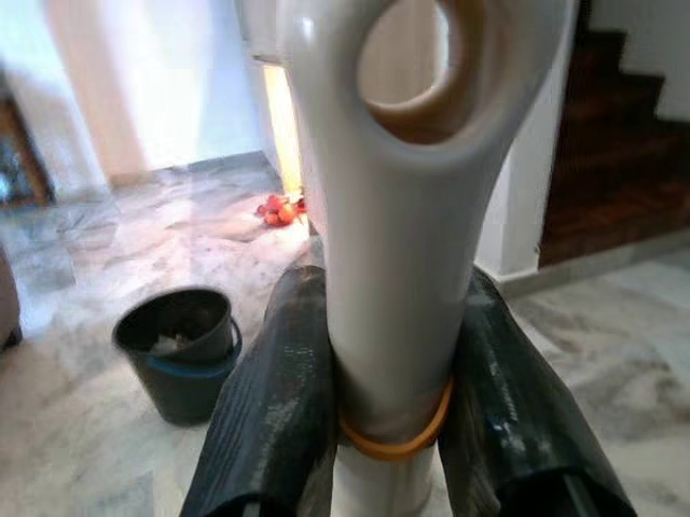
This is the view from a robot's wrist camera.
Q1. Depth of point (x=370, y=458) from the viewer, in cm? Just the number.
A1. 7.2

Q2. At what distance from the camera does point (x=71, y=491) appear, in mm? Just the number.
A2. 963

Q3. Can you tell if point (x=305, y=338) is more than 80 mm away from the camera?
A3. No.

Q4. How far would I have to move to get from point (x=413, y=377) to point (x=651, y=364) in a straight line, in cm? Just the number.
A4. 132.1

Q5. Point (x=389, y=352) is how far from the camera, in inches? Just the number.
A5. 2.4

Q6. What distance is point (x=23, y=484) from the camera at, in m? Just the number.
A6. 0.990

